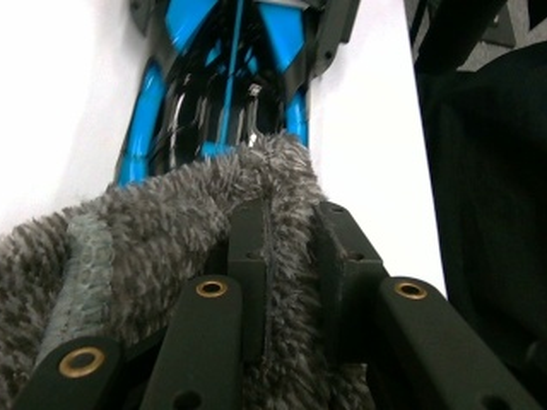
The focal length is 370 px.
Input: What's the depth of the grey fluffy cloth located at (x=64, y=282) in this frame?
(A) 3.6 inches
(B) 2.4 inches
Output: A
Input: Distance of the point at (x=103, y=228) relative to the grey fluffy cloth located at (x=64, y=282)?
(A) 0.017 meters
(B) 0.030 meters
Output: A
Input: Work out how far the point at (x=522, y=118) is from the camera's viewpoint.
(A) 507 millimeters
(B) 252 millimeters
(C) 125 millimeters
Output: B
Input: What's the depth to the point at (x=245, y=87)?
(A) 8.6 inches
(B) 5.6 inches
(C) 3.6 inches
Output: B
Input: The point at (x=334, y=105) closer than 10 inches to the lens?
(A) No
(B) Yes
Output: B
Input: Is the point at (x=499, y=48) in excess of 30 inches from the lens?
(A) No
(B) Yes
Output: B
